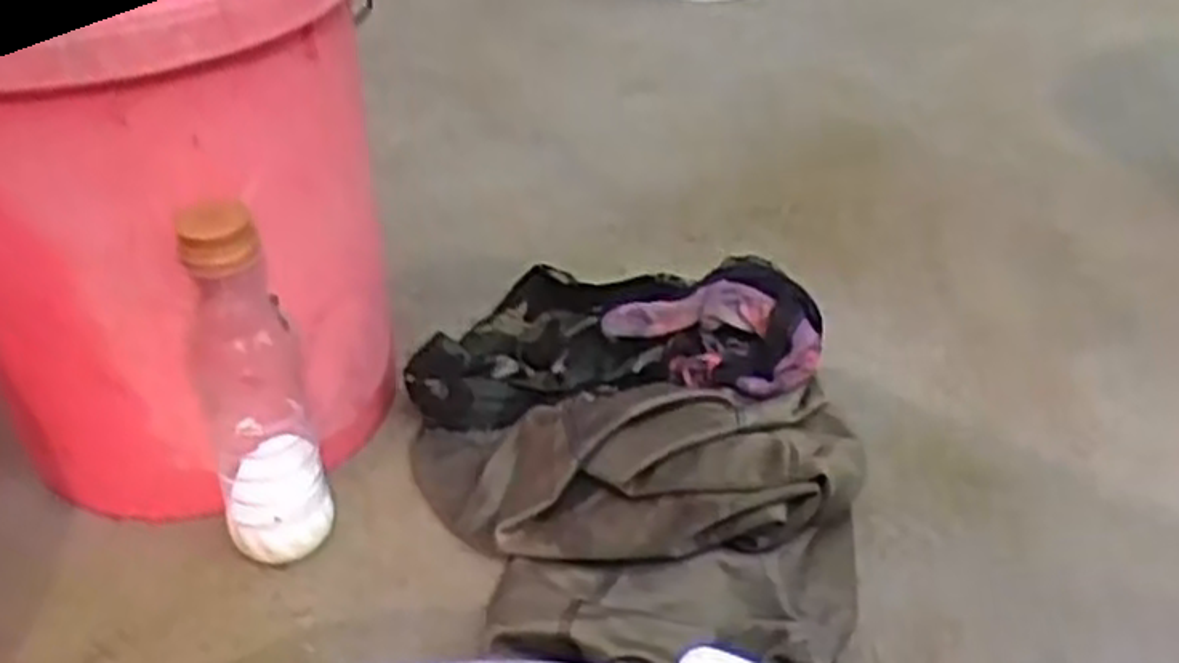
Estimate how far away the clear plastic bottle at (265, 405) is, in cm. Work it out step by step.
Edges: (210, 199), (290, 562)
Real span ≈ 22.1 cm
Apparent span = √((290 - 210)² + (562 - 199)²) = 372 px
Focal length ≈ 1180 px
Depth = focal length · real span / apparent span = 1180 · 22.1 / 372 = 70.1 cm
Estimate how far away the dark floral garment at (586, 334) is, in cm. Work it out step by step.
Edges: (403, 368), (822, 318)
Real span ≈ 31.4 cm
Apparent span = √((822 - 403)² + (368 - 318)²) = 422 px
Depth = focal length · real span / apparent span = 1180 · 31.4 / 422 = 87.8 cm
